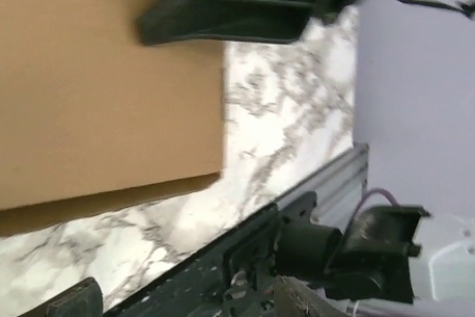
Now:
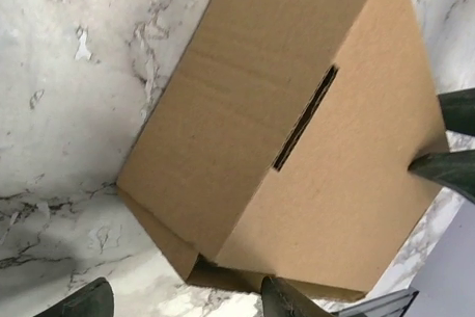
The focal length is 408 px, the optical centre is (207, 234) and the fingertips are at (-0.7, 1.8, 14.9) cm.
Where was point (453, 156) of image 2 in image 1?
[154, 9]
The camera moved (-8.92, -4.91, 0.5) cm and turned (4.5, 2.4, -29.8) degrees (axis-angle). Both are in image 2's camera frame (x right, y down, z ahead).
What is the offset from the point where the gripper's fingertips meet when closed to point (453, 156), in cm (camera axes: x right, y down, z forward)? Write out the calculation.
Same point in image 1: (154, 9)
Lens distortion: small
Corrected for the turn = (154, 9) rotated by (-4.5, -2.4, 29.8) degrees = (246, 47)
Parallax in x = 246 - 453 = -207 px
Pixels from centre = 246 - 207 = 39 px
Depth = (focal length * move right - pixels from centre * move ahead) / parallax = (408 * (-8.92) - 39 * 0.5) / (-207) = (-3639.36 - 19.5) / (-207) = -3658.86 / (-207) = 17.7 cm
Right of the camera = (x - centre x) * depth / focal length = (453 - 207) * 17.7 / 408 = 10.7 cm
Down from the camera = (y - centre y) * depth / focal length = (156 - 234) * 17.7 / 408 = -3.4 cm
From the fingertips = (right, down, depth) - fingertips = (10.7, -3.4, 17.7) - (-0.7, 1.8, 14.9) = (11.4, -5.2, 2.8) cm
Between the fingers? no
